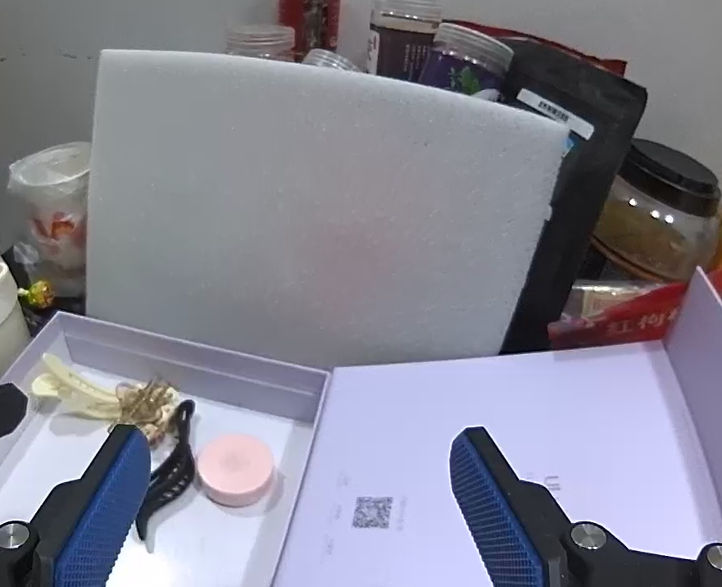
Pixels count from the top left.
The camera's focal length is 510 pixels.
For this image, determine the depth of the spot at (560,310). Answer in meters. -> 0.292 meters
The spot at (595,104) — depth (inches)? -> 10.0 inches
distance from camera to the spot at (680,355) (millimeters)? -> 257 millimeters
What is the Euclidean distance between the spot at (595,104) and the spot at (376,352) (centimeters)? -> 21.0 centimeters
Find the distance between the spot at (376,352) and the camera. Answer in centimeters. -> 33.7 centimeters
